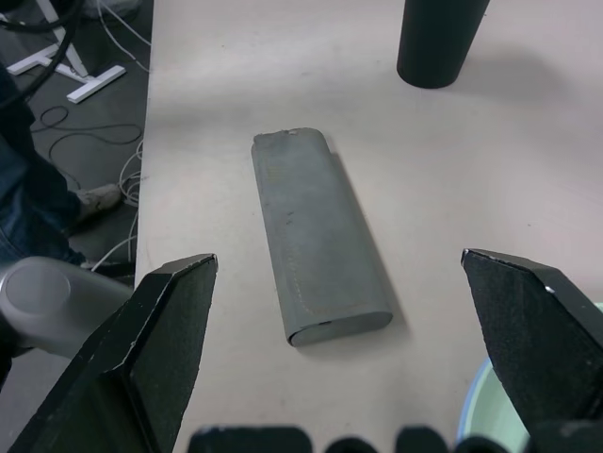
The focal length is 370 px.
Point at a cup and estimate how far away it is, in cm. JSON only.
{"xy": [435, 37], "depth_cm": 30.6}
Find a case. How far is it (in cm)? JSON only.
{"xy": [317, 241], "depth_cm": 22.3}
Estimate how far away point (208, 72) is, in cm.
36.1
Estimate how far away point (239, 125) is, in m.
0.311
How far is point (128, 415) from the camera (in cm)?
6.2
